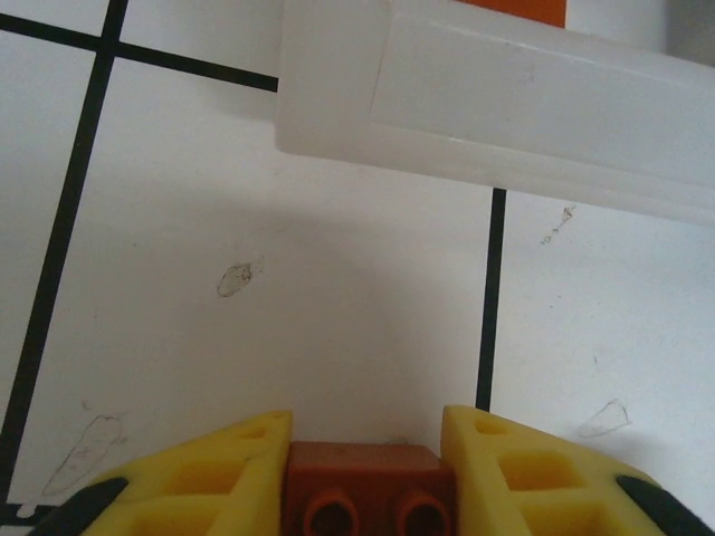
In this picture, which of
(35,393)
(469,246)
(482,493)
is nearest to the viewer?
(482,493)

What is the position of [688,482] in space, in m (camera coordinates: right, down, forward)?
(0.088, 0.056, 0.115)

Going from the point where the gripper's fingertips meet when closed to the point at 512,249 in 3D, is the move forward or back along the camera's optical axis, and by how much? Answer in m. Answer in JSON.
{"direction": "forward", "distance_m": 0.020}

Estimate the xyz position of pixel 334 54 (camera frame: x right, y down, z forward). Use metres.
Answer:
(-0.003, -0.034, 0.068)

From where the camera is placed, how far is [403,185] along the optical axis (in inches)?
4.35

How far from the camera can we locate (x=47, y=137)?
0.312ft

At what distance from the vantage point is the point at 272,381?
9.8cm

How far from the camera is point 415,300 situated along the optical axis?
0.351ft

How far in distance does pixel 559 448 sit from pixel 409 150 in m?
0.058

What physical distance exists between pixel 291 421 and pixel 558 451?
0.052 meters

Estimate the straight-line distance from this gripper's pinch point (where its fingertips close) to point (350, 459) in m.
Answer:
0.012

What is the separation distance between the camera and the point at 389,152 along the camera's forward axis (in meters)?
0.083

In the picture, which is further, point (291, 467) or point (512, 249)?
point (512, 249)

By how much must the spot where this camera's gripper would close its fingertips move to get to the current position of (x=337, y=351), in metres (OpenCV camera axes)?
(-0.005, -0.016, 0.008)

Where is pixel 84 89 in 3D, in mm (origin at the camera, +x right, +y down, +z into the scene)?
(-61, -41, 98)

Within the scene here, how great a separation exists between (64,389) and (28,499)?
0.021 metres

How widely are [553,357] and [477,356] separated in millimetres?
21

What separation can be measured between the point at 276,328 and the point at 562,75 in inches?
2.94

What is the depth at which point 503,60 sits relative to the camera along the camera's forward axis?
0.072m

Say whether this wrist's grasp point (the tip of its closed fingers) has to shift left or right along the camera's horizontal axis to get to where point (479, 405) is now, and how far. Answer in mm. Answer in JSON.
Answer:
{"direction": "right", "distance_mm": 29}

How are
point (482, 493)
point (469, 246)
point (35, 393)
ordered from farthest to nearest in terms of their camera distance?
point (469, 246), point (35, 393), point (482, 493)

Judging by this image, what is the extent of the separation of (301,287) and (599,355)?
0.080 metres

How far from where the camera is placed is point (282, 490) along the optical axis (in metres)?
0.081

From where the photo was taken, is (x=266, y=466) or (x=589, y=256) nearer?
(x=266, y=466)

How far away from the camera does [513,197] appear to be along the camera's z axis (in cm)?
11.6

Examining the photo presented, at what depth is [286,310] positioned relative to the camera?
100 millimetres
